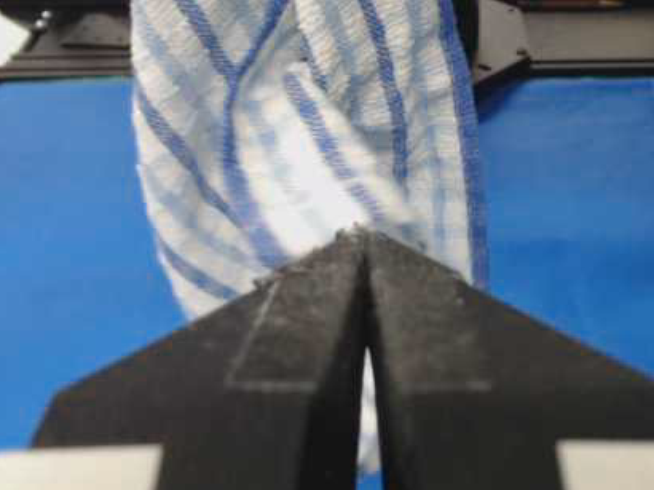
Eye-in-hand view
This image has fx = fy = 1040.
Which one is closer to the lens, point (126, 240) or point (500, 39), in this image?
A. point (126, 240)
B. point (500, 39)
A.
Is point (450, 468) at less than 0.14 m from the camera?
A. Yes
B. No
A.
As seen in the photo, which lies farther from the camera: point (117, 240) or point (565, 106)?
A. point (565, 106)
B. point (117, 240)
A.
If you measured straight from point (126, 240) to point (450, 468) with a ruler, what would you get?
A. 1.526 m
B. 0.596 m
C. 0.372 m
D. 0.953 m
B.
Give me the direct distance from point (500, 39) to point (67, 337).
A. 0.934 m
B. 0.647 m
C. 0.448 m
C.
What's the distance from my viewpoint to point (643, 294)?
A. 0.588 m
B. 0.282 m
A.
